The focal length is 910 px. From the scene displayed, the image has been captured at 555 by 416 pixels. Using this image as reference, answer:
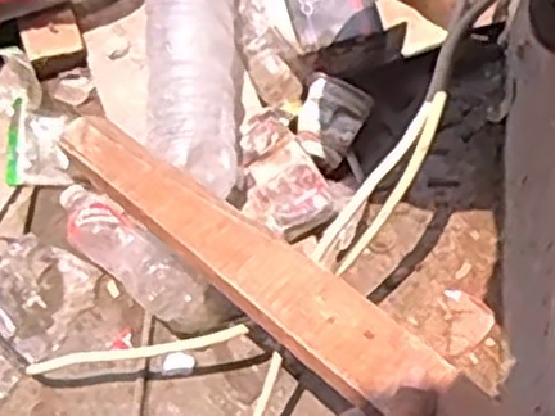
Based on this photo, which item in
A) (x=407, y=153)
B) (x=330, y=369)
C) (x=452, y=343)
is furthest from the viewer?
(x=452, y=343)

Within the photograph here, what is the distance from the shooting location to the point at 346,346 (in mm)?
579

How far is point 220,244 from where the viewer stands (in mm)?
629

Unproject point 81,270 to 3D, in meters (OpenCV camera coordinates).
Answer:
(-0.189, 0.060, 0.874)

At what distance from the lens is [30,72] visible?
0.923 meters

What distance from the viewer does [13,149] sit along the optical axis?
0.901m

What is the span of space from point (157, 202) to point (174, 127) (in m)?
0.189

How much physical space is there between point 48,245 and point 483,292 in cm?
42.0

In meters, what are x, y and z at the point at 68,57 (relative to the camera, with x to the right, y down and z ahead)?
(-0.213, -0.154, 0.933)

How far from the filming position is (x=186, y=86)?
0.842 meters

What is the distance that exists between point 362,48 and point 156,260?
0.296m

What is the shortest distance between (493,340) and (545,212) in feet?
0.559

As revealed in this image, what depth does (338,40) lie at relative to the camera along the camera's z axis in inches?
34.01

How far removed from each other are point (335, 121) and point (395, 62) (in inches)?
3.88

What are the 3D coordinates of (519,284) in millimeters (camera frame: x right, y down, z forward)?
(210, 66, 780)

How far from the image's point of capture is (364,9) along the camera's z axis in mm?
852

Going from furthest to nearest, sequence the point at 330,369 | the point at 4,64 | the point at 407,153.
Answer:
1. the point at 4,64
2. the point at 407,153
3. the point at 330,369

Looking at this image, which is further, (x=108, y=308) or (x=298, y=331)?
(x=108, y=308)

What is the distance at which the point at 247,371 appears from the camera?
32.98 inches

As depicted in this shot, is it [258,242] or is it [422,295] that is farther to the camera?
[422,295]

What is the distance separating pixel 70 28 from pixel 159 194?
1.156ft

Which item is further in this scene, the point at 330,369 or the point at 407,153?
the point at 407,153

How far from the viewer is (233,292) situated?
0.612 metres
